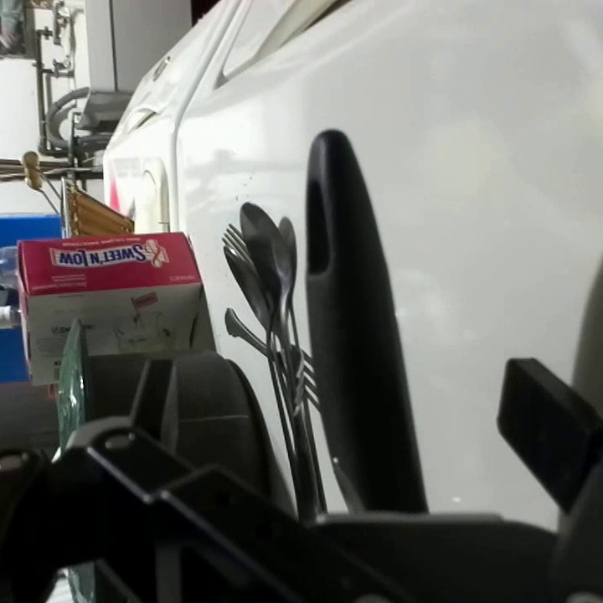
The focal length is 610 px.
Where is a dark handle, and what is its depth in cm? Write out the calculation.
Pixel: (358, 363)
Edges: (311, 332), (394, 318)
Size in the image = sqrt((394 - 311)^2 + (332 - 318)^2) = 84 px
True size ≈ 2.2 cm
Distance from the camera = focal length * true size / size in the image = 610 * 2.2 / 84 = 16.0 cm
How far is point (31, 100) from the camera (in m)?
2.346
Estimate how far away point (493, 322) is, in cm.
19.6
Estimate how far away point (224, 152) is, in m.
0.461
